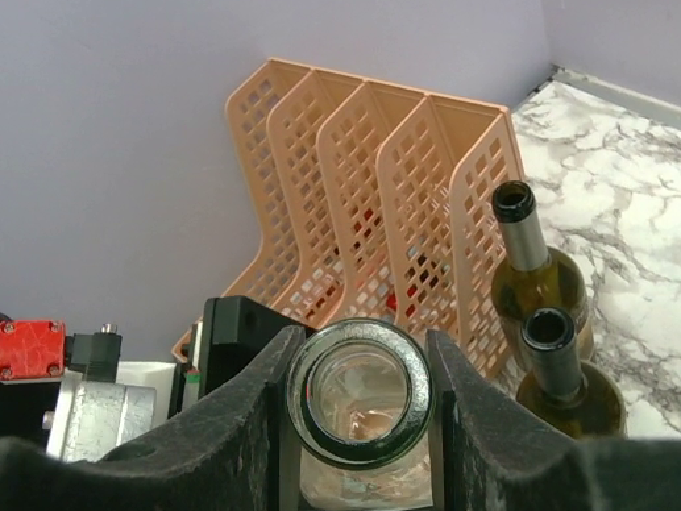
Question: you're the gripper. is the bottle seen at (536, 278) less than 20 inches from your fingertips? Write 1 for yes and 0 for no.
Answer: 1

